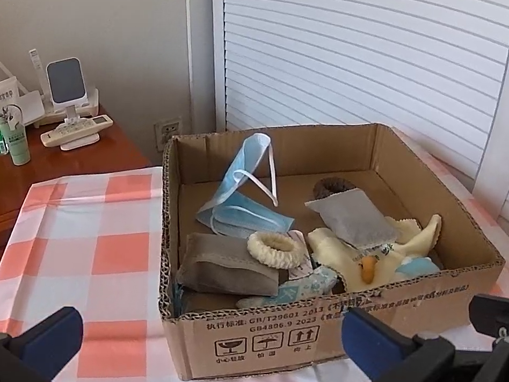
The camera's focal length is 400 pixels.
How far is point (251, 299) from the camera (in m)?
0.30
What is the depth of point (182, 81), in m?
1.03
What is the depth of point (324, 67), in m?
0.68
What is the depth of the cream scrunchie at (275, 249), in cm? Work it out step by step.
Actual size ≈ 5.0 cm
Edges: (247, 244), (305, 256)
Size in the image = √((305 - 247)² + (256 - 244)²) = 59 px
Depth = focal length × actual size / size in the image = 400 × 5.0 / 59 = 33.9 cm
